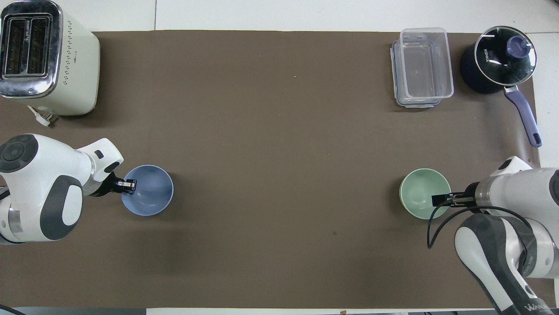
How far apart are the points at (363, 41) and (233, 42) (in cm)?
38.6
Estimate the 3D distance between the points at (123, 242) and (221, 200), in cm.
29.0
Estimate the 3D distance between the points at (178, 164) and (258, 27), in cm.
47.0
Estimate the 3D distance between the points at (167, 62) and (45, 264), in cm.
65.7
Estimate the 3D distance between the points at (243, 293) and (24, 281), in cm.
60.0
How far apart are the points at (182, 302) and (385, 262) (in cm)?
56.5
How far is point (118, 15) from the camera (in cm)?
91.4
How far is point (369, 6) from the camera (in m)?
0.92
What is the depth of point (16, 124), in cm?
87.9
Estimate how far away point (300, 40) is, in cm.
89.6
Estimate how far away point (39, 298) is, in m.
0.81
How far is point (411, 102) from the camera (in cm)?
86.7
